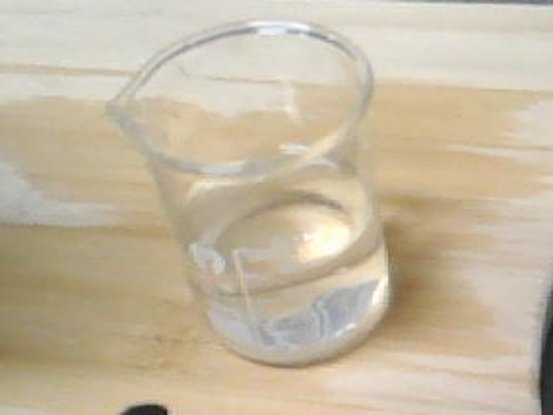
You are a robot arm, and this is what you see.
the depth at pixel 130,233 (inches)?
About 9.9in from the camera.
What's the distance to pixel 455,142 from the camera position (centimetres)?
Pixel 455,142 sits about 25.6cm away.
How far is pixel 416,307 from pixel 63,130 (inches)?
Somewhere around 5.0in.
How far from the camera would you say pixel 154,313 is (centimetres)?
Maybe 22.9cm.
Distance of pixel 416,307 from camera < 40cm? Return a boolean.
true
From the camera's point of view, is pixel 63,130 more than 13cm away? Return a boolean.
true
